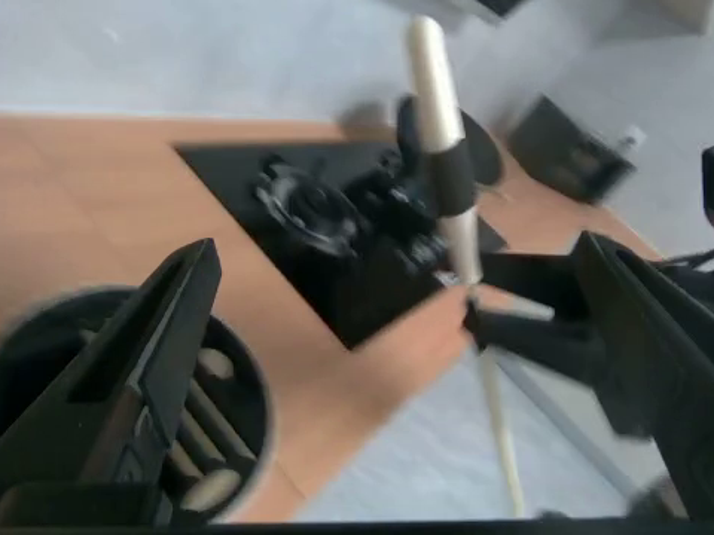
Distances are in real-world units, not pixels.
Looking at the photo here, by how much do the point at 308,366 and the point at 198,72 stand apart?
19.30 inches

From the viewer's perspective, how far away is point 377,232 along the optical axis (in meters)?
0.823

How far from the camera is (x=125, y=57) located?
2.126 feet

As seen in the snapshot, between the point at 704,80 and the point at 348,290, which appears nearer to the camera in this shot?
the point at 348,290

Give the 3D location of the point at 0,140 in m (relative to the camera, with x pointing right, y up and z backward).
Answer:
(-0.402, 0.143, -0.534)

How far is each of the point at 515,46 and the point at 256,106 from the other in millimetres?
842

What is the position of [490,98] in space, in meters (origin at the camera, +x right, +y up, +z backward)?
(0.413, 0.524, -1.476)

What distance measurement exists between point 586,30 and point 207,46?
139.2cm

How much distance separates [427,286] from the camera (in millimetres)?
822

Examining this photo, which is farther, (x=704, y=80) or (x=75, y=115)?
(x=704, y=80)

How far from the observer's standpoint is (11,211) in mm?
476

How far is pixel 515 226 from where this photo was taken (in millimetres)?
1213

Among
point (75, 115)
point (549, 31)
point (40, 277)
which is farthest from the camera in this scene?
point (549, 31)

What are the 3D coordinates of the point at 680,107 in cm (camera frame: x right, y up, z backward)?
(104.5, 51.6, -150.6)

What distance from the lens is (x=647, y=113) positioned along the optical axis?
1.565 meters

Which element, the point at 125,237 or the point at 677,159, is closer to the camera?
the point at 125,237

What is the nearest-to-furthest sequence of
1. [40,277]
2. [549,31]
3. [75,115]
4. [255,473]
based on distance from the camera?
[255,473] → [40,277] → [75,115] → [549,31]

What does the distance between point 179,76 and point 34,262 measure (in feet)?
1.290

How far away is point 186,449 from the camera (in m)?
0.225

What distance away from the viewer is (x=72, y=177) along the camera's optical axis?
0.557 m

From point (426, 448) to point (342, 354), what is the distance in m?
1.192

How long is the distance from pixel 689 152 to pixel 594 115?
330 mm

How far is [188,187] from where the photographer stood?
2.190 feet
